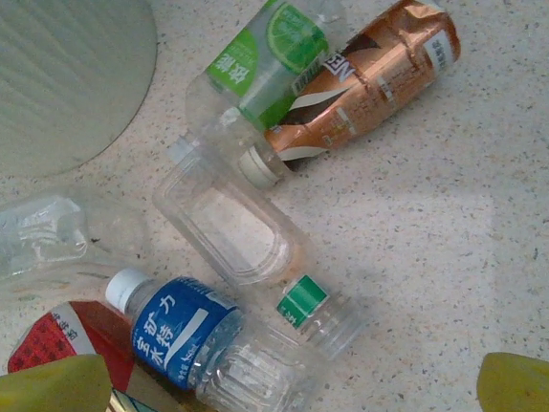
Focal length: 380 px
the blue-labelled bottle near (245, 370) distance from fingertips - 0.135 metres
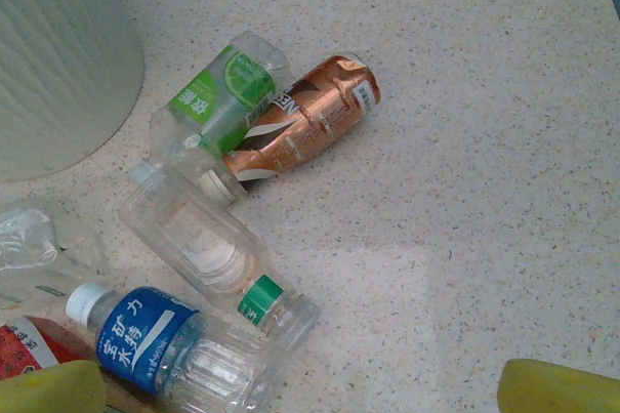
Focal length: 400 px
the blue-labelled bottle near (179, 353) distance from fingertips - 0.185 metres
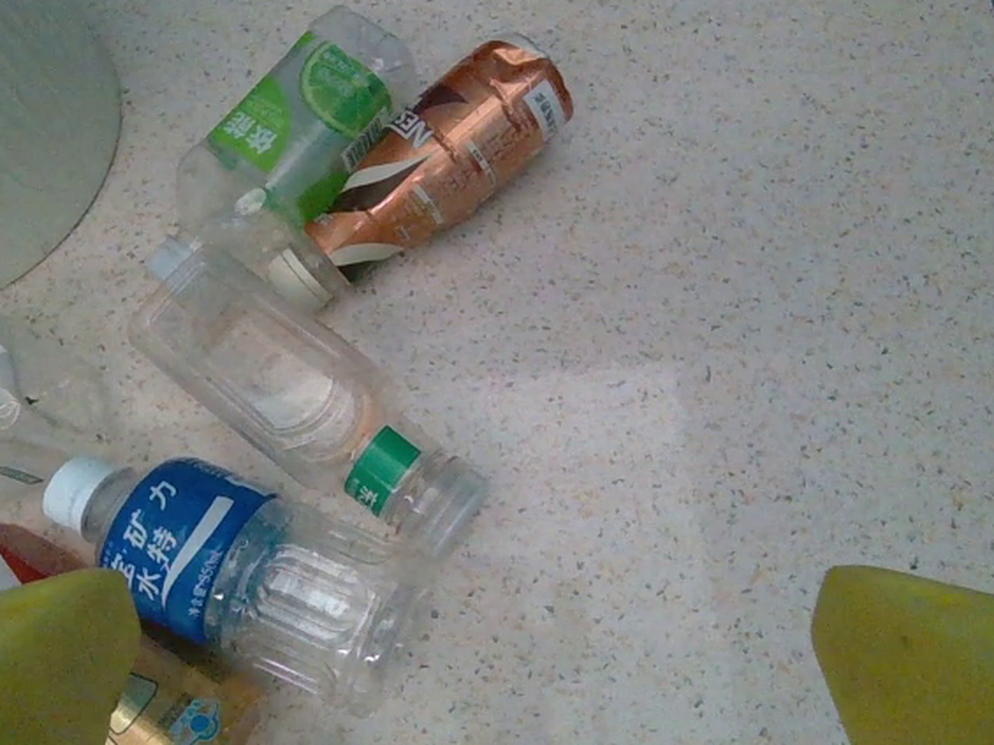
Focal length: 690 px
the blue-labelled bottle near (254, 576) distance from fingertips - 0.183 metres
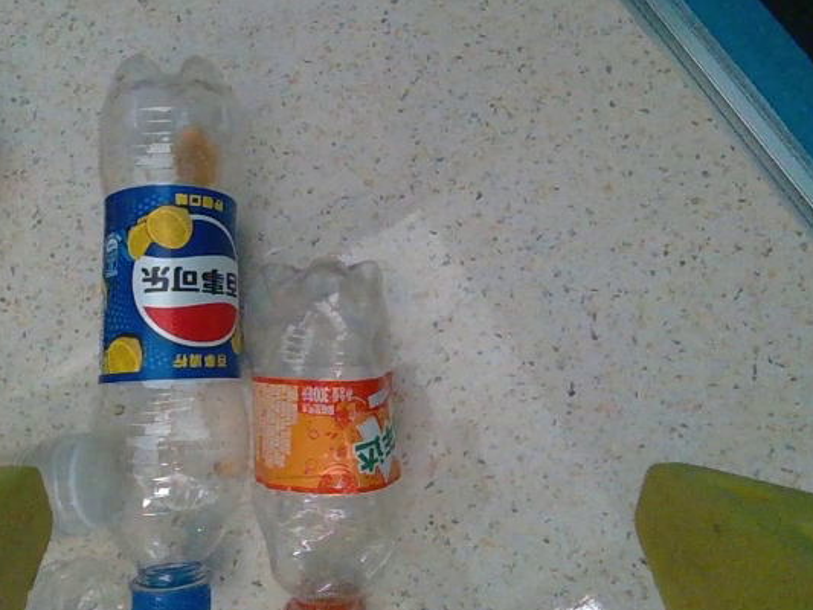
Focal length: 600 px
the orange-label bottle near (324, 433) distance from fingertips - 0.125 metres
